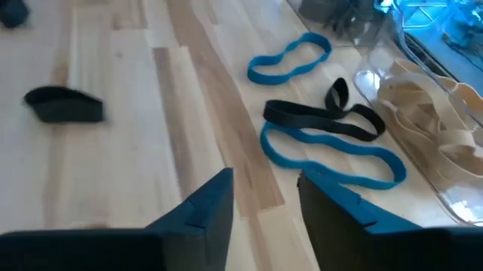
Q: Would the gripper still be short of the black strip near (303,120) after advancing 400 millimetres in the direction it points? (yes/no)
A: No.
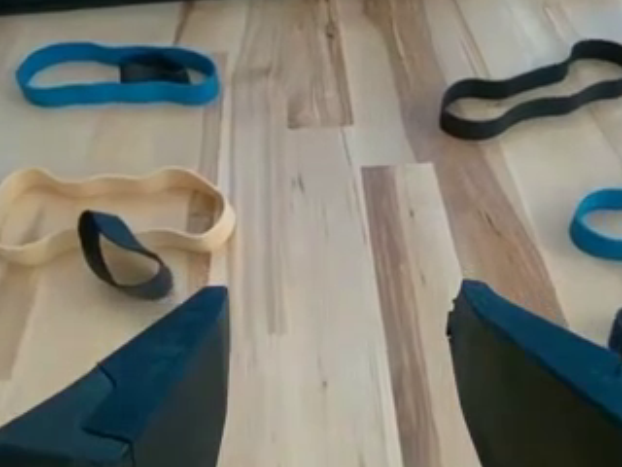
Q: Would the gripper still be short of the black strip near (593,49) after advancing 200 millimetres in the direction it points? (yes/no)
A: Yes.
